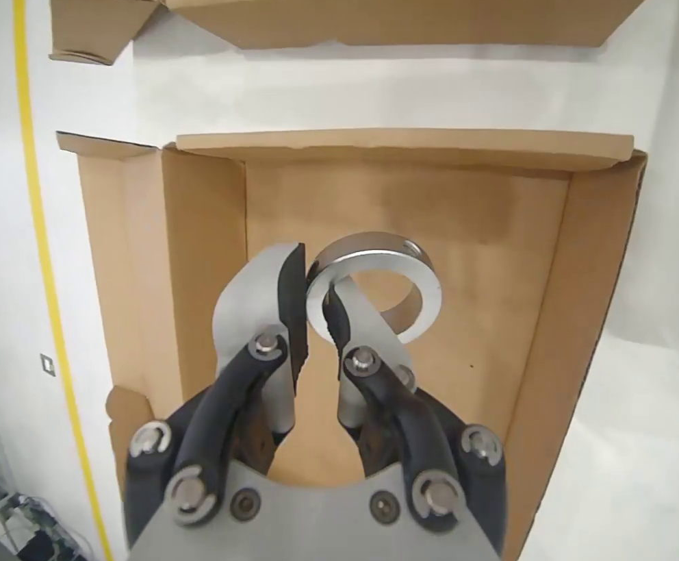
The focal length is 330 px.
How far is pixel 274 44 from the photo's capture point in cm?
20.0

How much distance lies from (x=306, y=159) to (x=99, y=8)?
0.479ft

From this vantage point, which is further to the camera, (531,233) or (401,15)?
(531,233)

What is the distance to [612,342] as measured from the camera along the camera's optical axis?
0.626 ft

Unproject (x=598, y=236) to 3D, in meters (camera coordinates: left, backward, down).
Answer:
(-0.108, -0.139, -0.018)

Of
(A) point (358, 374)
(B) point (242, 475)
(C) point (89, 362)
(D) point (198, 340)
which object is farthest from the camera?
(C) point (89, 362)

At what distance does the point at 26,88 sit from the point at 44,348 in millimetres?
1403

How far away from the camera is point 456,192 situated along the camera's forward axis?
0.629ft

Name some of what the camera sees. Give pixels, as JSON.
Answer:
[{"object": "metal ring", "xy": [381, 262]}]

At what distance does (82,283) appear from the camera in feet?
4.810

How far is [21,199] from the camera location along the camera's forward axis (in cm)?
147.8

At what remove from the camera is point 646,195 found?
16.7 centimetres

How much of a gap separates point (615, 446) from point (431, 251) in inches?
6.61

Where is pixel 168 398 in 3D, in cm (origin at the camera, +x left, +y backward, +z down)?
(15.6, -28.8, 10.8)

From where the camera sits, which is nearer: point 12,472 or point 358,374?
point 358,374

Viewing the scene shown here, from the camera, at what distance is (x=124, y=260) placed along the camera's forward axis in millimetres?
363

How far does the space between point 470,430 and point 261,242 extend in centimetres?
20.1

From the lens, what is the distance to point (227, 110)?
23.1 cm
